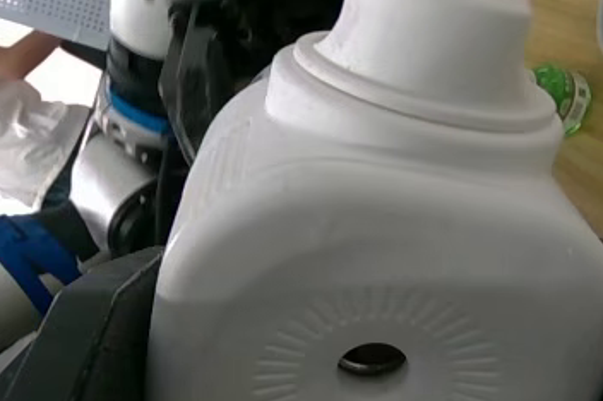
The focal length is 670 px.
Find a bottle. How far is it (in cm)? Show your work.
Pixel: (569, 89)
Edge pixels: (552, 65), (583, 120)
Span in the image = √((583 − 552)² + (120 − 65)²) = 63 px
Actual span ≈ 4.0 cm
Depth = focal length × actual span ÷ span in the image = 670 × 4.0 ÷ 63 = 42.5 cm
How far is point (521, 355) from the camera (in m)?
0.080
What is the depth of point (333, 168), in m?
0.070
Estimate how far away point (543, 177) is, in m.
0.077
